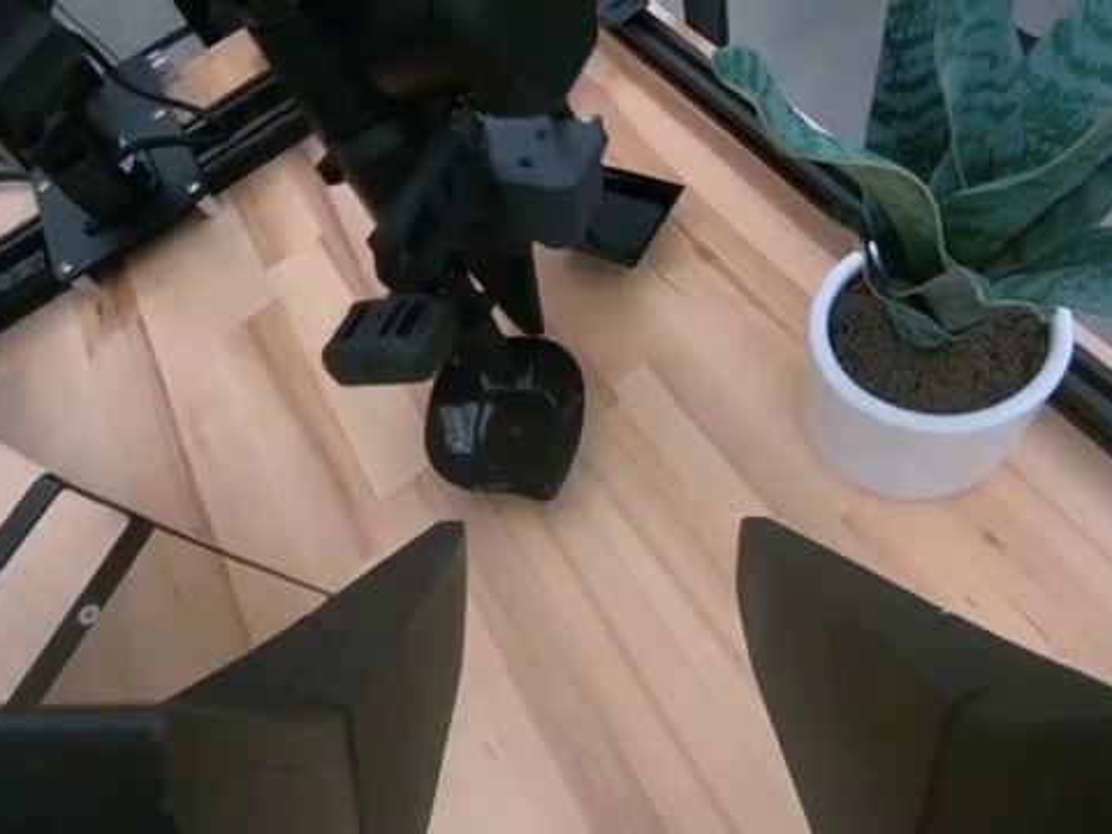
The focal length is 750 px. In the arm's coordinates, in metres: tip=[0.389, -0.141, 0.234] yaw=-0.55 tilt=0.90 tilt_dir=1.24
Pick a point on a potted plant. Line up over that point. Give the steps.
Potted plant: at (1015, 137)
Where the gripper would land: (719, 743)
Error right in the picture ≈ 0.117 m
Error up in the picture ≈ 0.150 m
Picture right, in the arm's axes = (cos(yaw), sin(yaw)) = (cos(-0.55), sin(-0.55)) = (0.853, -0.523)
Picture up, in the arm's axes = (-sin(yaw), cos(yaw)) = (0.523, 0.853)
Move = error right × picture right + error up × picture up = 0.117 × (0.853, -0.523) + 0.150 × (0.523, 0.853) = (0.178, 0.067) m
Target = tip + move = (0.389, -0.141) + (0.178, 0.067) = (0.567, -0.074) m
Distance to move = √(0.178² + 0.067²) = 0.190 m
Lined up before the move (within 0.02 m)? 0.190 ≥ 0.02, so no
